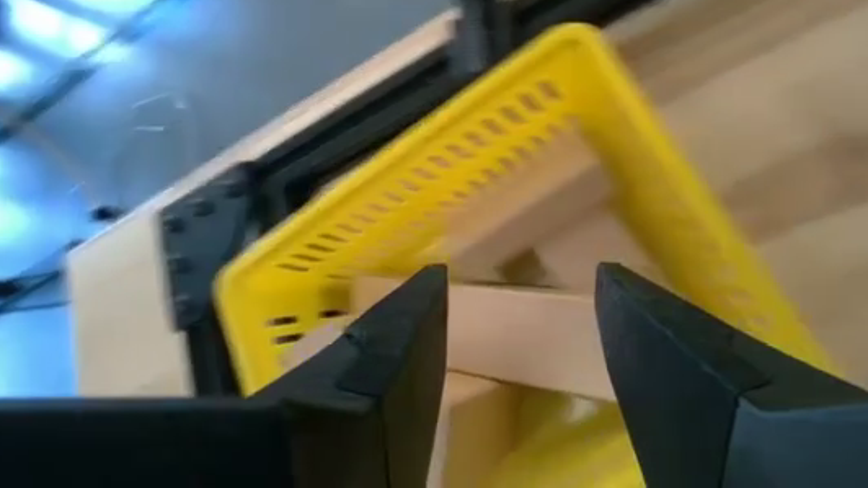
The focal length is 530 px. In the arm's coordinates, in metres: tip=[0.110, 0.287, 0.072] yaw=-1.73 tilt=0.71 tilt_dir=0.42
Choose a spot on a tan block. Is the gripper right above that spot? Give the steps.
Tan block: at (516, 340)
Where the gripper would land: (584, 299)
Error right in the image ≈ -0.022 m
Error up in the image ≈ -0.011 m
Image right, in the arm's axes = (cos(yaw), sin(yaw)) = (cos(-1.73), sin(-1.73)) = (-0.159, -0.987)
Image up, in the arm's axes = (-sin(yaw), cos(yaw)) = (0.987, -0.159)
Move = error right × image right + error up × image up = -0.022 × (-0.159, -0.987) + (-0.011) × (0.987, -0.159) = (-0.007, 0.023) m
Goal = tip + move = (0.110, 0.287) + (-0.007, 0.023) = (0.103, 0.310) m
Distance to move = √((-0.007)² + 0.023²) = 0.024 m
Lined up (within 0.02 m)? 0.024 ≥ 0.02, so no
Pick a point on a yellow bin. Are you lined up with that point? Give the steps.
Yellow bin: at (509, 146)
Where the gripper would land: (584, 299)
Error right in the image ≈ -0.026 m
Error up in the image ≈ 0.052 m
Image right, in the arm's axes = (cos(yaw), sin(yaw)) = (cos(-1.73), sin(-1.73)) = (-0.159, -0.987)
Image up, in the arm's axes = (-sin(yaw), cos(yaw)) = (0.987, -0.159)
Move = error right × image right + error up × image up = -0.026 × (-0.159, -0.987) + 0.052 × (0.987, -0.159) = (0.055, 0.017) m
Goal = tip + move = (0.110, 0.287) + (0.055, 0.017) = (0.165, 0.304) m
Distance to move = √(0.055² + 0.017²) = 0.058 m
Lined up (within 0.02 m)? 0.058 ≥ 0.02, so no
